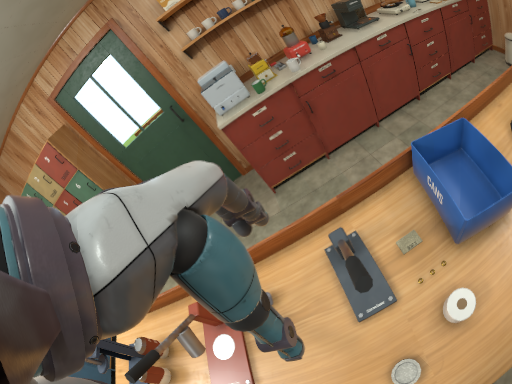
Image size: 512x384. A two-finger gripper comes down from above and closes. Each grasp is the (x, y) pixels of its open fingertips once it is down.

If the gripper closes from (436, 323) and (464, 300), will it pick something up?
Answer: No

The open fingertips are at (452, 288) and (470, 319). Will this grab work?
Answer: Yes

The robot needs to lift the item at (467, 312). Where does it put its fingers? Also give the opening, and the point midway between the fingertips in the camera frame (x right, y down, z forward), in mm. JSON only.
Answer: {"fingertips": [[449, 290], [466, 323]], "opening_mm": 88, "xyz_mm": [414, 235, 296]}

